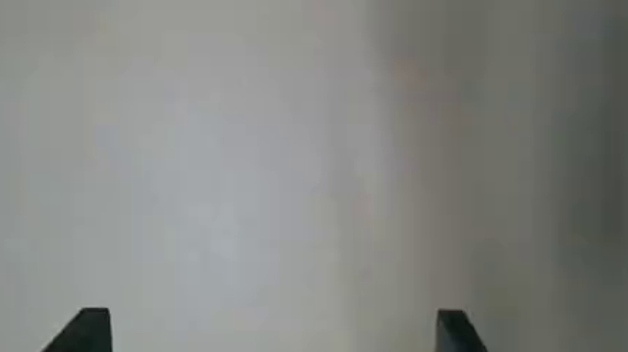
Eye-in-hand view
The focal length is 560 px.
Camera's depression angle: 76°
